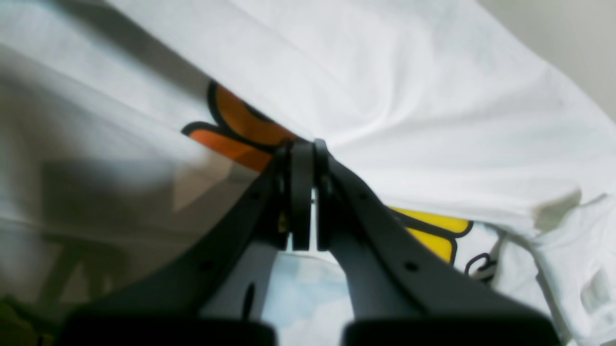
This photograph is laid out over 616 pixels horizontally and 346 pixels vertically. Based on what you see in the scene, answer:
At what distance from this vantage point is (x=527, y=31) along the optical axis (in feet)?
0.58

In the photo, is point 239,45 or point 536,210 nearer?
point 239,45

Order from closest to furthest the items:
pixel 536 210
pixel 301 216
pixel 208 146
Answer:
1. pixel 301 216
2. pixel 208 146
3. pixel 536 210

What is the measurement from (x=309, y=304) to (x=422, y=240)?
82mm

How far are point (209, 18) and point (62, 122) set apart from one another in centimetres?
7.8

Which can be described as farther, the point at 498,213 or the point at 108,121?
the point at 498,213

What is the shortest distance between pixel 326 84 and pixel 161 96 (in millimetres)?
78

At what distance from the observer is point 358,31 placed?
0.14 meters

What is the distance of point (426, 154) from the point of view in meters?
0.15

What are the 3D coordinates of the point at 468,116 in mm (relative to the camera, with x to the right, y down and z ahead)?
(94, -34, 155)

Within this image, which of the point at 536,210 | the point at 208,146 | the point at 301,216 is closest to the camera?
the point at 301,216

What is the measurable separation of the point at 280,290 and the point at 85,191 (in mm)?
110

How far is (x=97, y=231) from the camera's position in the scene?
0.401 ft

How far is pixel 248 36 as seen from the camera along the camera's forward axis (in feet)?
0.41

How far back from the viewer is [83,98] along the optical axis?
0.366 feet

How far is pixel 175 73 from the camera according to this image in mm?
120

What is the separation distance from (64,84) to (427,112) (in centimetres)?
17.3

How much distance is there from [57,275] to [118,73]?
97mm

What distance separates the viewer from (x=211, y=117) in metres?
0.13

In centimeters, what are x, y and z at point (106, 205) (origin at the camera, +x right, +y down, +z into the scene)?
(-9.4, 1.5, 12.1)

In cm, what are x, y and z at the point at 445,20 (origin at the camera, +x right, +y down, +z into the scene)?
(8.0, -9.0, 15.4)

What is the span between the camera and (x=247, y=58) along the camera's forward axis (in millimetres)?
127

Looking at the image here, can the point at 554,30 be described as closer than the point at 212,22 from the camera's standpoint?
No
